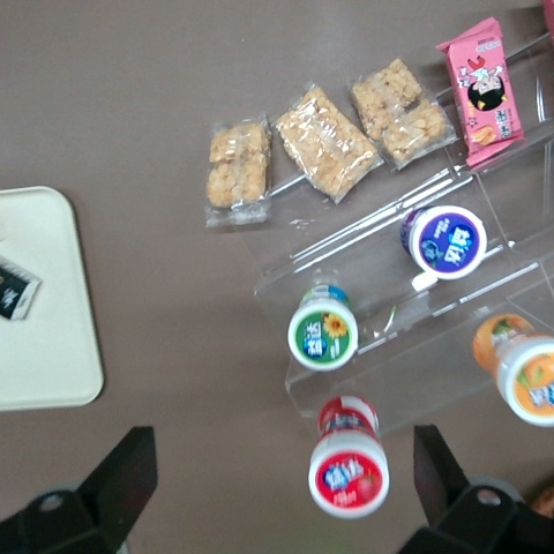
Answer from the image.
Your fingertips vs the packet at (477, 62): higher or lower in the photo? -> Lower.
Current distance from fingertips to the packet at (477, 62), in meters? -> 0.388 m.
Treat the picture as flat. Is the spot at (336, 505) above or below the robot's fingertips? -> Below.
